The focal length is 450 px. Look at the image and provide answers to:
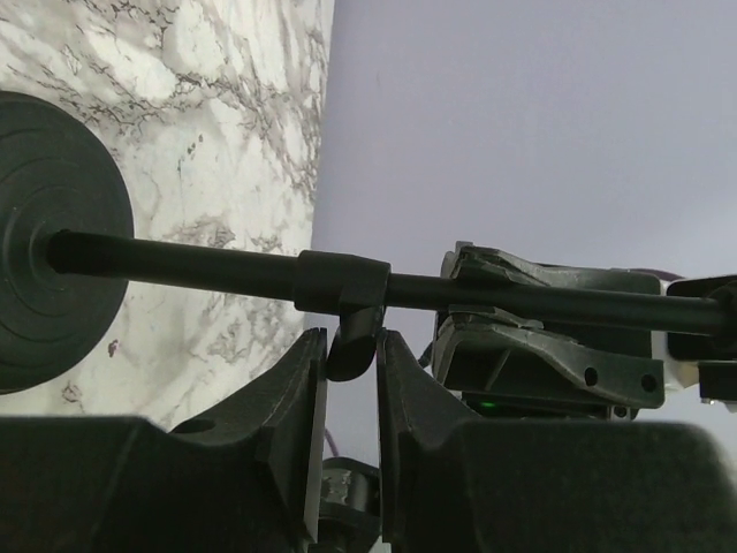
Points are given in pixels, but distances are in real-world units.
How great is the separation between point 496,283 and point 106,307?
0.177 metres

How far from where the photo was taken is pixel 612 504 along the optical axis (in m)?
0.030

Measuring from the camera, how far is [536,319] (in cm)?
15.3

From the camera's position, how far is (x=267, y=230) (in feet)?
1.583

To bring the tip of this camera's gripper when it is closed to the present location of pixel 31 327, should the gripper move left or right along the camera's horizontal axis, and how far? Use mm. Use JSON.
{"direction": "left", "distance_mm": 121}

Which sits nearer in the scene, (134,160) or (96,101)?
(96,101)

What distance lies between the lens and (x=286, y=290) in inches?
6.10

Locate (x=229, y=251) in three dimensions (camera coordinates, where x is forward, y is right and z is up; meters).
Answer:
(0.160, -0.051, 0.011)

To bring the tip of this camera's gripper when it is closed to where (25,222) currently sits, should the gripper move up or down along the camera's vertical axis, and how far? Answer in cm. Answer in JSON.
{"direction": "up", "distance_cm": 4.0}

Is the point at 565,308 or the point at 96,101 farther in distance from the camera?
the point at 96,101

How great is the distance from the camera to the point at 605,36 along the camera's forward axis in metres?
0.665

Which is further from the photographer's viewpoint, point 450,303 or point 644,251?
point 644,251

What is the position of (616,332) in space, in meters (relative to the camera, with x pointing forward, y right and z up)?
(0.201, 0.110, -0.023)

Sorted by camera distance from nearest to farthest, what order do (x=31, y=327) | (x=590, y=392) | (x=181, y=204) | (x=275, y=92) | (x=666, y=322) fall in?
1. (x=666, y=322)
2. (x=31, y=327)
3. (x=590, y=392)
4. (x=181, y=204)
5. (x=275, y=92)

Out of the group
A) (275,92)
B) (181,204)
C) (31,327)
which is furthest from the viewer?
(275,92)

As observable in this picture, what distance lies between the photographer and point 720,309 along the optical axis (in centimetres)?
14.5

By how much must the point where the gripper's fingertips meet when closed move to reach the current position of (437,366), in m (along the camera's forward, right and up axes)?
(0.037, 0.033, -0.016)

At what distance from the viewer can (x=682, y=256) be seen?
657 mm

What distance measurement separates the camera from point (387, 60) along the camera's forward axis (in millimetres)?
697

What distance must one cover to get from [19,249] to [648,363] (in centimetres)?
25.4

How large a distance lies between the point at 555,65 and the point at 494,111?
0.112 metres

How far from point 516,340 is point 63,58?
216mm

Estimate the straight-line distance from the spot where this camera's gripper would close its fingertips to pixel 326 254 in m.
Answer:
0.031

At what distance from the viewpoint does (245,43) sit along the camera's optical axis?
1.219 feet

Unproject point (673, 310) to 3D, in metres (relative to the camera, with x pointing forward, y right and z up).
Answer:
(0.146, 0.098, -0.009)

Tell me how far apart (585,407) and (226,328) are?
29.5 centimetres

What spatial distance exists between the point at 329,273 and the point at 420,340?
1.874 ft
